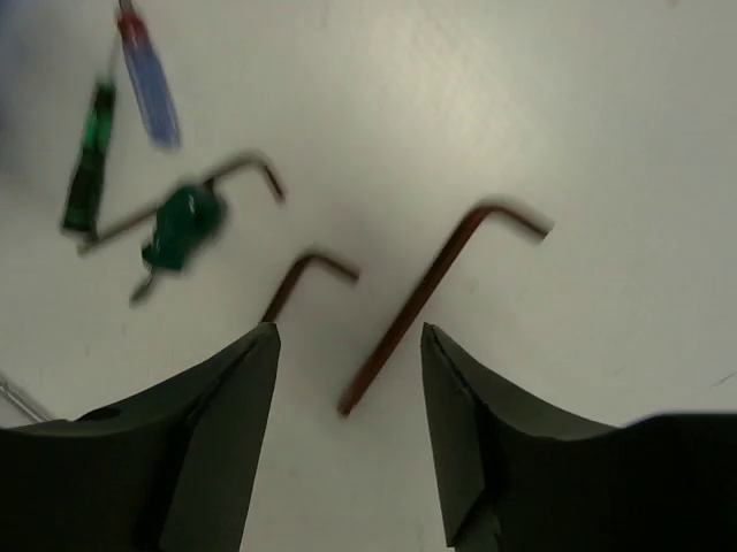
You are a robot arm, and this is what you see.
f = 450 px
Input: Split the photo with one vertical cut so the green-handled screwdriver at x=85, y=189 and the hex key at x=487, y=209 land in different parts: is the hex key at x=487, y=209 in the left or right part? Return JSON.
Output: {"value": "right"}
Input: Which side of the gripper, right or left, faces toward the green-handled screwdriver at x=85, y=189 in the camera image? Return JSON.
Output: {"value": "left"}
